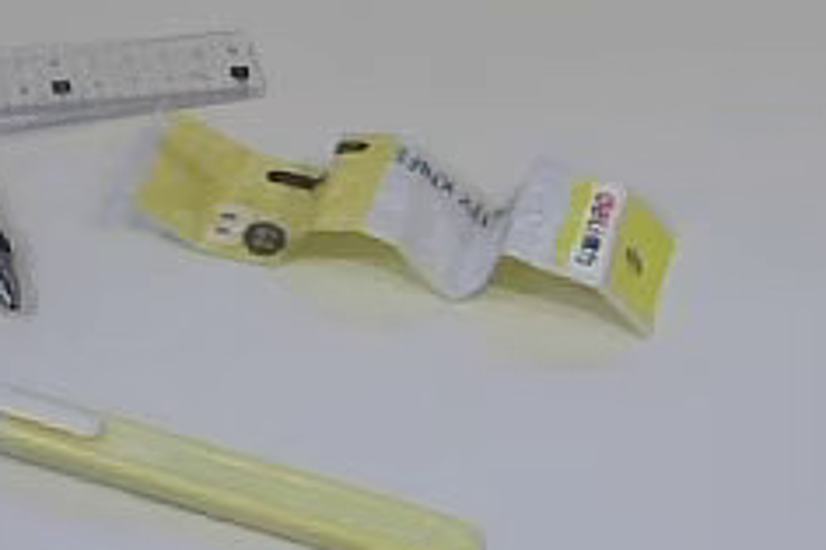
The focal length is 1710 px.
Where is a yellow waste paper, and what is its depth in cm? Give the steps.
Pixel: (232, 201)
Edge pixels: (153, 167), (669, 260)
Apparent size = sqrt((669 - 153)^2 + (260 - 167)^2) = 524 px
Physical size: about 13.9 cm
Depth = focal length * physical size / apparent size = 1710 * 13.9 / 524 = 45.4 cm
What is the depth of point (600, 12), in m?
0.513
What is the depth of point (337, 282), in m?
0.443
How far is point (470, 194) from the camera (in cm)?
46.1
